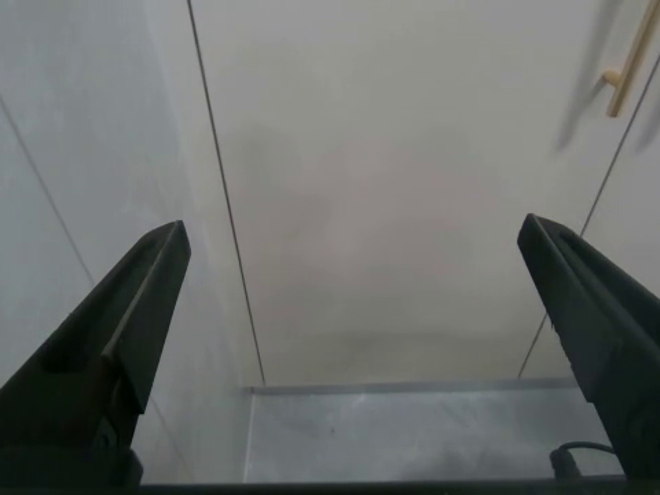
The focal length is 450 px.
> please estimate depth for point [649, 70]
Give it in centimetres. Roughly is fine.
39cm
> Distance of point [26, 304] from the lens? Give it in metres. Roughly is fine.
0.18m
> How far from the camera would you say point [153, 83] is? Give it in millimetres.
334mm
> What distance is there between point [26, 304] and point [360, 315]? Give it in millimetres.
433mm
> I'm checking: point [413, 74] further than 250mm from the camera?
Yep
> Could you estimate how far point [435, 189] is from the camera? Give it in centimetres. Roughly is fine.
46cm
